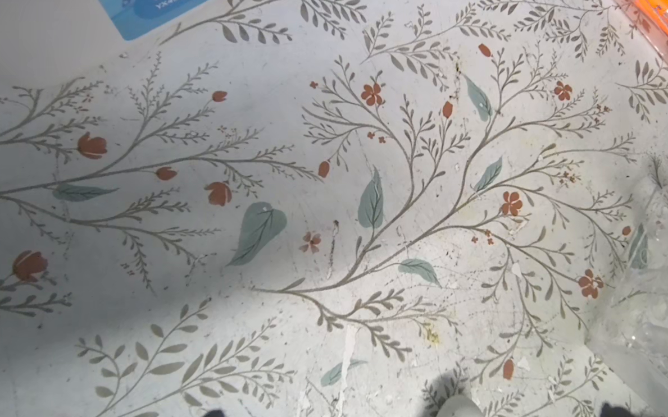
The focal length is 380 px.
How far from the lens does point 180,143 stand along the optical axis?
0.20 metres

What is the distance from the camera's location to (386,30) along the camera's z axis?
228 mm

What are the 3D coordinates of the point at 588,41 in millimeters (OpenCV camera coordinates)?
(187, -116, 248)

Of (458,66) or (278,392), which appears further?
(458,66)

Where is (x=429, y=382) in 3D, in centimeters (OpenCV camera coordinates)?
(5.3, 8.9, 20.0)

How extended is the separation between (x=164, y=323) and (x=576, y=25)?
0.31 m

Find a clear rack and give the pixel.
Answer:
[657,280]

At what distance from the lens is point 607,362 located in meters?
0.21

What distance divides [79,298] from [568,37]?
32.0cm

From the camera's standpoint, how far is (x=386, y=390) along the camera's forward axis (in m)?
0.20

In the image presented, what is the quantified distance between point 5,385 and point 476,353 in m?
0.21

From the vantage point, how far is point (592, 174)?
0.763 feet

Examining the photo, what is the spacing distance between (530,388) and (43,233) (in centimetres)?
25.4

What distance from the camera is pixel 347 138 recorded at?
215 millimetres

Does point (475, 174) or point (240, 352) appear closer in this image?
point (240, 352)

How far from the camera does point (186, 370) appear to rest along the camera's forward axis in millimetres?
190

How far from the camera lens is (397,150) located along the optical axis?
0.715 ft
